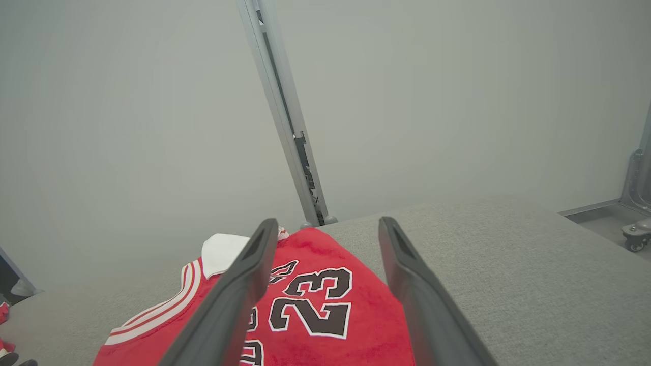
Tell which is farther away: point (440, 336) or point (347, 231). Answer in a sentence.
Point (347, 231) is further.
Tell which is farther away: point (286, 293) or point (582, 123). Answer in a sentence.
Point (582, 123) is further.
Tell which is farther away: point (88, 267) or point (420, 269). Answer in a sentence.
Point (88, 267) is further.
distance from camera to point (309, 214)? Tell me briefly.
Depth: 74.3 centimeters.
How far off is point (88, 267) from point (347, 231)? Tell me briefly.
About 85.1 centimeters, straight-line.
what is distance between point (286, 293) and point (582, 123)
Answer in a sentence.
That's roughly 88.5 centimeters.
